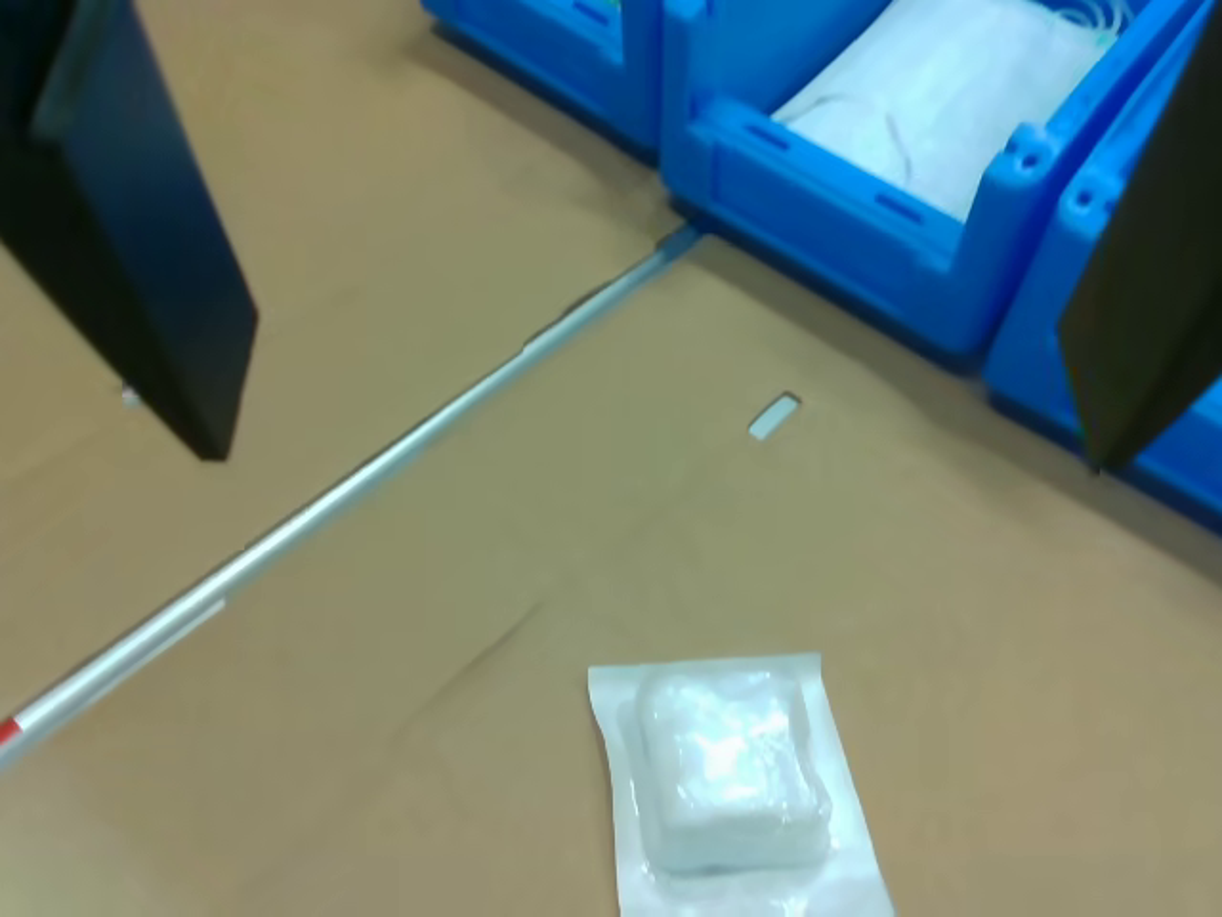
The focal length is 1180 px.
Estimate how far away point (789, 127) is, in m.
0.490
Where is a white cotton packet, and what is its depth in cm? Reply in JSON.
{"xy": [739, 820], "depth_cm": 31.3}
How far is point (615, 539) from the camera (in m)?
0.397
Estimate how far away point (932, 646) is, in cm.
38.2
